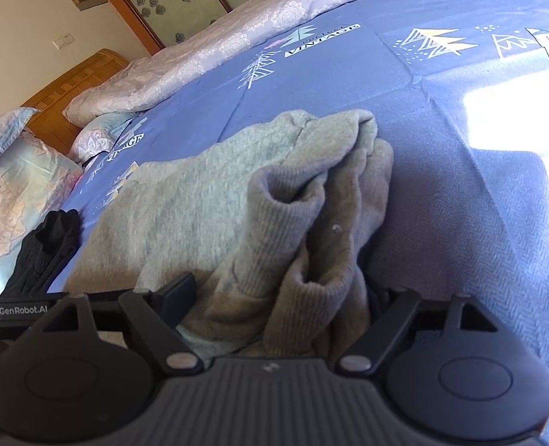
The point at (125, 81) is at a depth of 115.5 cm.
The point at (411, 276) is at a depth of 13.3 cm.
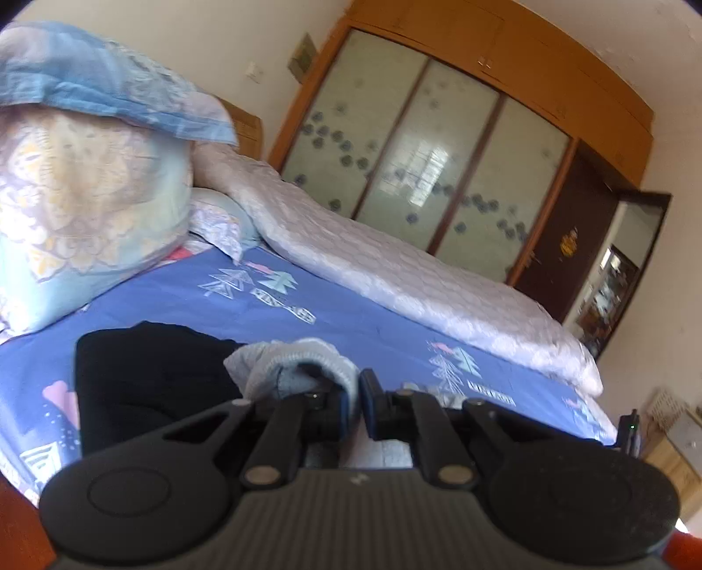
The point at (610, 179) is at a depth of 218.1 cm.
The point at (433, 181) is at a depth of 220.9 cm.
